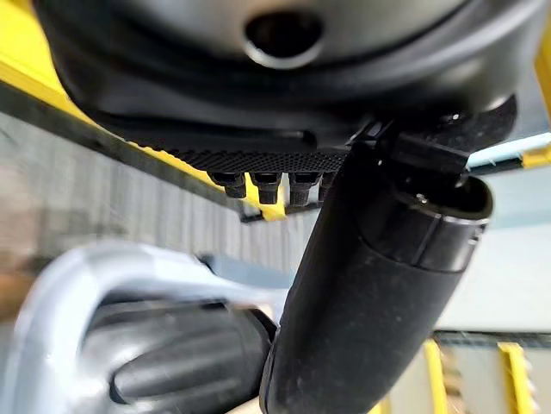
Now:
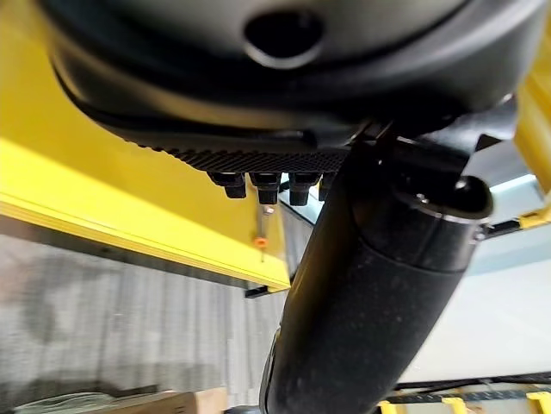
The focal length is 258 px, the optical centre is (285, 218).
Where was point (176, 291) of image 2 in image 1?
[171, 201]
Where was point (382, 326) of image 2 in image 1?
on the gripper
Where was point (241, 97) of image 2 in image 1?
on the gripper
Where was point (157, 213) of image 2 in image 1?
hidden
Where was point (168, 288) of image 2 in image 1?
[163, 197]
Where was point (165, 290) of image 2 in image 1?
[160, 198]
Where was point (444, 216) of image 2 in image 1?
on the gripper
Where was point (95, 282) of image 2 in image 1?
[89, 177]
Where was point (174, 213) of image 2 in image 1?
hidden
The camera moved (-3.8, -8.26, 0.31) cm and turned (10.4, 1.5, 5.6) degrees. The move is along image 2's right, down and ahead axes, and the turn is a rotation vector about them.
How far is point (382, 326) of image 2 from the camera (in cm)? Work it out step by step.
Match in image 1: it moves with the camera, so can't triangulate
Depth by eye: about 7.2 cm
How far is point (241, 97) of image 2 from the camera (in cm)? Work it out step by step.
Match in image 1: it moves with the camera, so can't triangulate
Depth by eye: about 5.5 cm
